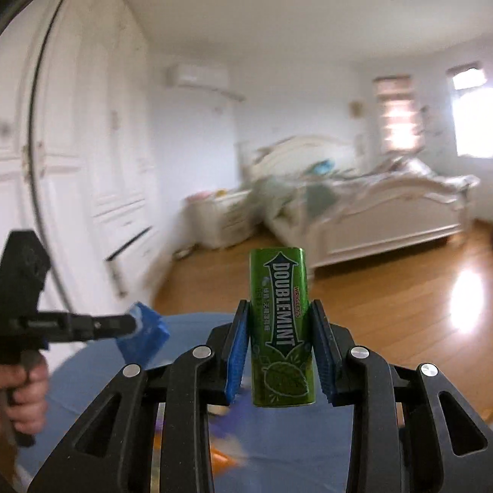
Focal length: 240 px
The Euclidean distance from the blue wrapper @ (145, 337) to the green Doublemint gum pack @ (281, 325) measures 5.4 inches.
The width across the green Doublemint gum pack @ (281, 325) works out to 1.1 inches.
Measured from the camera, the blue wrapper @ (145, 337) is 6.6 inches away.
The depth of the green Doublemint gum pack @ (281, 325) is 4.2 inches.
